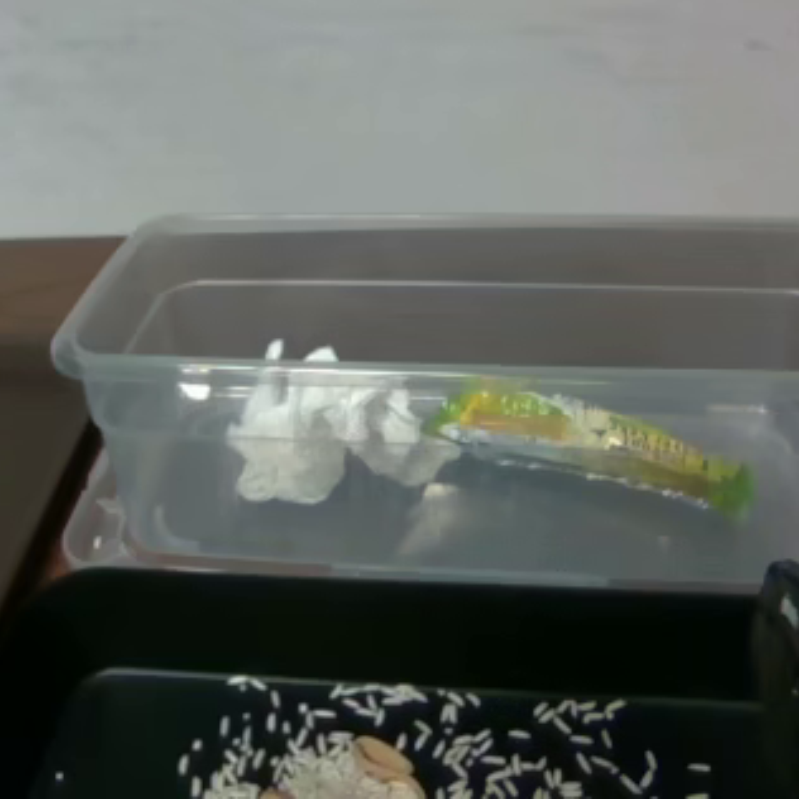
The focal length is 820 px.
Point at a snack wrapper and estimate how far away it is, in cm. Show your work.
Location: (522, 428)
Edge pixels: (585, 477), (602, 408)
Size in the image = √((602 − 585)² + (477 − 408)²) = 71 px
Actual size ≈ 2.6 cm
Distance from the camera = focal length × actual size ÷ size in the image = 820 × 2.6 ÷ 71 = 30.0 cm
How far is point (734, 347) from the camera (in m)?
0.38
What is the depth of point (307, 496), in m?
0.31
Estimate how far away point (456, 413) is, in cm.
27.8
